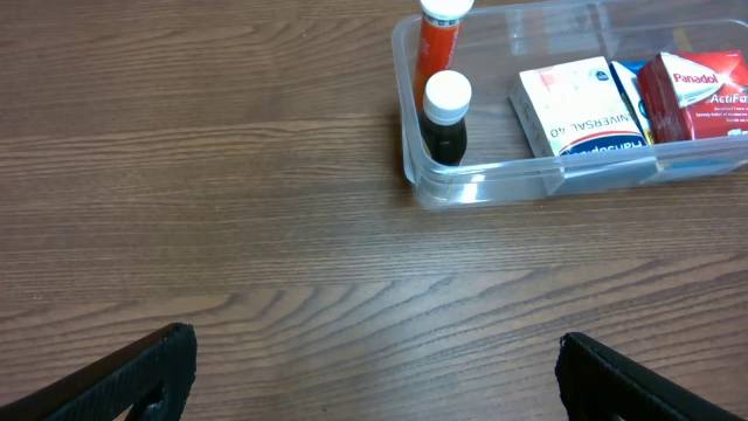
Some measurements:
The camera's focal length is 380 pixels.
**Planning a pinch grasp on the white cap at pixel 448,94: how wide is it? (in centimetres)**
2.8 cm

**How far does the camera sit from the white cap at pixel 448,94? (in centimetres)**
23.9 cm

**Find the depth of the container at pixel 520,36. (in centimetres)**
30.7 cm

